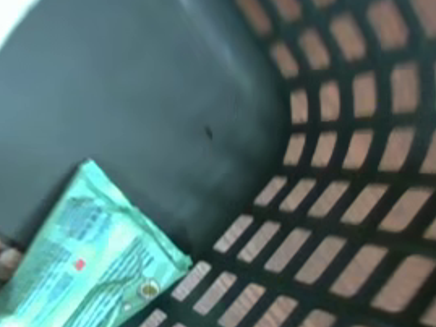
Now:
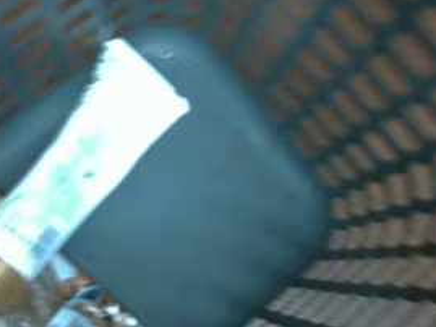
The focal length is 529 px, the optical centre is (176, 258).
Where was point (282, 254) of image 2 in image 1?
[223, 166]
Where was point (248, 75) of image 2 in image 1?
out of view
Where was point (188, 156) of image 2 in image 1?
[87, 20]
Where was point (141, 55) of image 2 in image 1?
out of view
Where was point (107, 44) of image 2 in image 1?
out of view
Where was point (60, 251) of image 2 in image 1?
out of view
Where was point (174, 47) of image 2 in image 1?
out of view
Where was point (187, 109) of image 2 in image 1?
out of view
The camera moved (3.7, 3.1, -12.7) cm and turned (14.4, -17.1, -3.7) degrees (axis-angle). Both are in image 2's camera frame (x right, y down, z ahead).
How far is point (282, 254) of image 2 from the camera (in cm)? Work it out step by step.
Match in image 1: (223, 166)
Lens distortion: small
With the camera's turn undone = (223, 166) rotated by (-14.4, 17.1, 3.7) degrees = (393, 308)
Shift in x = 393 - 282 = 111 px
Pixels from centre = 393 - 176 = 217 px
Depth = (focal length * move right - pixels from centre * move ahead) / shift = (529 * 3.7 - 217 * (-12.7)) / 111 = (1957.3 - (-2755.9)) / 111 = 4713.2 / 111 = 42.5 cm
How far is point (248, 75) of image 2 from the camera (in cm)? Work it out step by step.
Match in image 1: out of view, so can't triangulate
Depth ≈ 39.8 cm
